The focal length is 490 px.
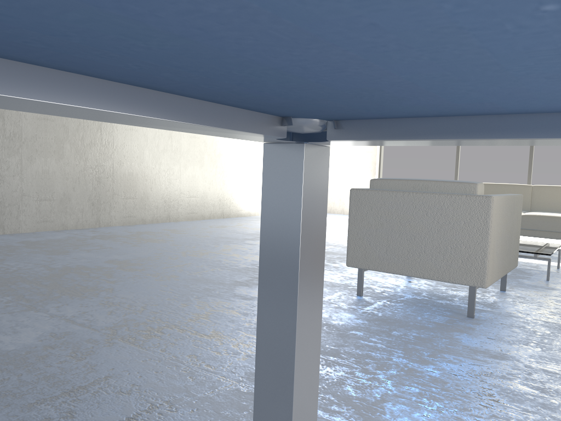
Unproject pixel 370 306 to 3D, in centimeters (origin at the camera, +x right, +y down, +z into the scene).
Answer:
(46, 49, 248)

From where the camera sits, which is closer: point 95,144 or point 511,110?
point 511,110

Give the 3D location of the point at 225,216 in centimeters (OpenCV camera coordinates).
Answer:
(-78, 9, 697)

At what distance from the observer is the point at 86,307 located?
2.26m

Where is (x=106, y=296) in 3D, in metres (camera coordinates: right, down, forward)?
(-0.89, 0.44, 2.47)

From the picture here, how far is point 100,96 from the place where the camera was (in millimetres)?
561

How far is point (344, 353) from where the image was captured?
1802mm

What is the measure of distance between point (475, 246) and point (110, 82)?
2094mm

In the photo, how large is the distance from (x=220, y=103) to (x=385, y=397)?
1.10 metres

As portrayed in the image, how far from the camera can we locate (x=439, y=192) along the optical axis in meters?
2.46

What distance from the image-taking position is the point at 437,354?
1.84 m

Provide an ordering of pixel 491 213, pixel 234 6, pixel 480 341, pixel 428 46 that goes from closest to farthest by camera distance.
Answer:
pixel 234 6 < pixel 428 46 < pixel 480 341 < pixel 491 213

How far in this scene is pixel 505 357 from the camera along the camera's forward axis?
72.3 inches

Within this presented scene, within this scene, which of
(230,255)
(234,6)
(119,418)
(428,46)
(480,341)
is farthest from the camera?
(230,255)

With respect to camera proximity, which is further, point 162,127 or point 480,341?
point 480,341

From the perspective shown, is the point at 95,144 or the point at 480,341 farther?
the point at 95,144

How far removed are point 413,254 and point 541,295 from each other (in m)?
1.00

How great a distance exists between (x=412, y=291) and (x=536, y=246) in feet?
4.62

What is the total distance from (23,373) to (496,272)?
2.11m

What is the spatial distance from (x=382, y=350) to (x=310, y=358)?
2.96 ft

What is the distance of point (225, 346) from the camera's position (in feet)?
6.01

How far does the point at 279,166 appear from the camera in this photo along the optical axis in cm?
99

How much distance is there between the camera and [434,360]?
1.77 meters
